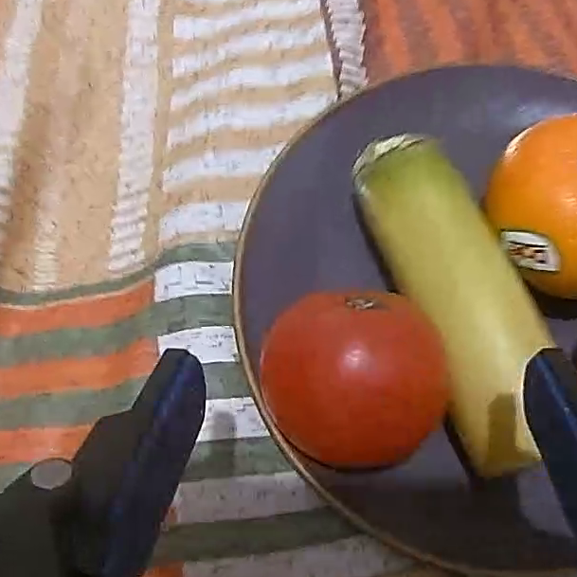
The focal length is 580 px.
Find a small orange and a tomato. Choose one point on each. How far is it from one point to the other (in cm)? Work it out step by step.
Small orange: pixel (573, 202), depth ≈ 16.9 cm
Tomato: pixel (352, 365), depth ≈ 13.6 cm
Gap across the image ≈ 7.7 cm
Depth gap = 16.9 − 13.6 = 3.3 cm
Straight-line distance = √(gap across the image² + depth gap²) = √(7.7² + 3.3²) = 8.4 cm
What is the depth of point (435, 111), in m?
0.227
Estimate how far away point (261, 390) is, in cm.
14.9
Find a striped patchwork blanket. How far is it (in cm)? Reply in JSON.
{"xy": [89, 44], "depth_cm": 25.5}
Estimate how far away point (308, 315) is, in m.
0.145
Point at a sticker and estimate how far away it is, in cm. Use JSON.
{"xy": [526, 249], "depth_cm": 17.4}
